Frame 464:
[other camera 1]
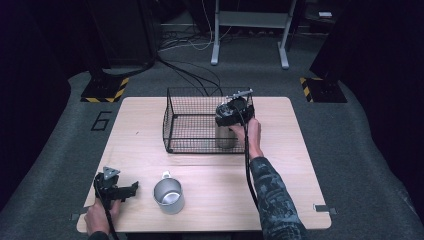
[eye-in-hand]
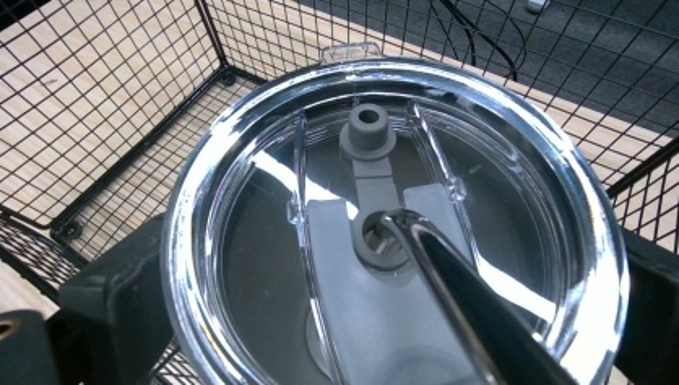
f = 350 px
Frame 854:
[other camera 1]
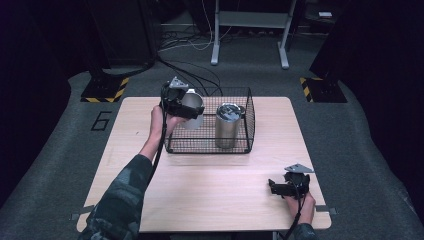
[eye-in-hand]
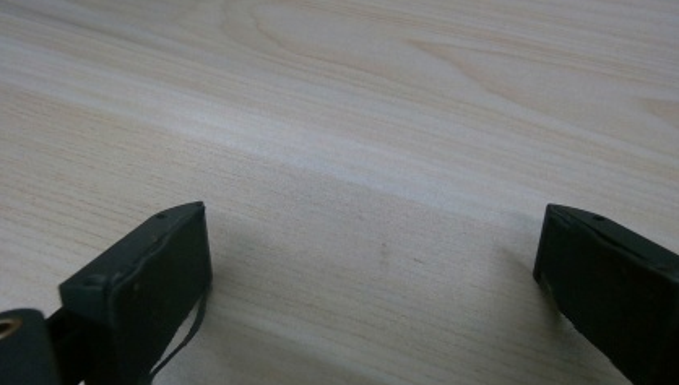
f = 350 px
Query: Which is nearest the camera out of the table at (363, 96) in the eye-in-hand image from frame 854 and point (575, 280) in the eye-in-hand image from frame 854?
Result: Point (575, 280) in the eye-in-hand image from frame 854
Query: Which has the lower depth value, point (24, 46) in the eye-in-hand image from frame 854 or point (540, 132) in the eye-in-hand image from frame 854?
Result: Point (540, 132) in the eye-in-hand image from frame 854
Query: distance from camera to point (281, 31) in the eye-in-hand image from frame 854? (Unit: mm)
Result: 145 mm
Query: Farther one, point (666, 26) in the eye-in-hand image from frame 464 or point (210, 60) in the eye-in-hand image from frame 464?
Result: Point (666, 26) in the eye-in-hand image from frame 464
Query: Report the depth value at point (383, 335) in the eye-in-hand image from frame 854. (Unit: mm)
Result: 92 mm
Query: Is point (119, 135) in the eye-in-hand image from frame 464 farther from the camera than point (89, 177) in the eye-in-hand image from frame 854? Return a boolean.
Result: True
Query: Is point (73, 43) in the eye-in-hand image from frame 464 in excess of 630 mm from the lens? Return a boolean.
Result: False
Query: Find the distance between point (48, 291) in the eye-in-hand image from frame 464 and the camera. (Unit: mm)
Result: 133 mm
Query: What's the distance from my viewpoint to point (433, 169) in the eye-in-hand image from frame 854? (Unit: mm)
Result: 114 mm
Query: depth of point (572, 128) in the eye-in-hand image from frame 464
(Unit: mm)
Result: 294 mm
